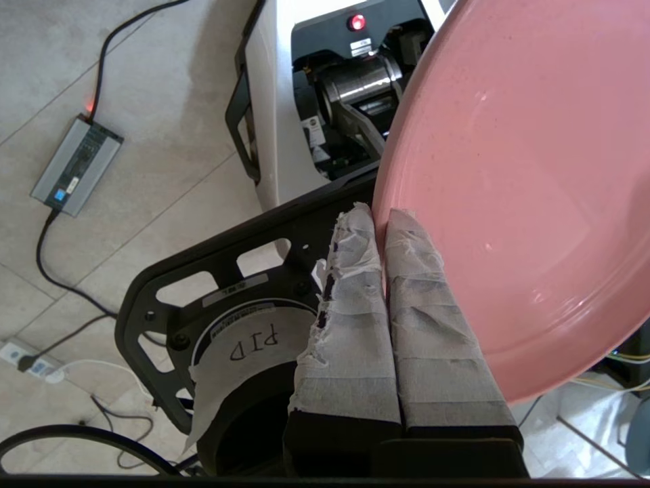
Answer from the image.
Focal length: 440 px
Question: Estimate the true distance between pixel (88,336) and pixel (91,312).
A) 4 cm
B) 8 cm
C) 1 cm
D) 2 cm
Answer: B) 8 cm

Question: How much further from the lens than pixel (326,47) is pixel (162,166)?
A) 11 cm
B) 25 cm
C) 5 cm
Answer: B) 25 cm

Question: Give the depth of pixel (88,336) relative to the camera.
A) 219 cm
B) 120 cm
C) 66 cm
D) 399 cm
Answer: B) 120 cm

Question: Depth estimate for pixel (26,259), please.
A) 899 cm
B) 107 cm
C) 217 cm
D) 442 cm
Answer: B) 107 cm

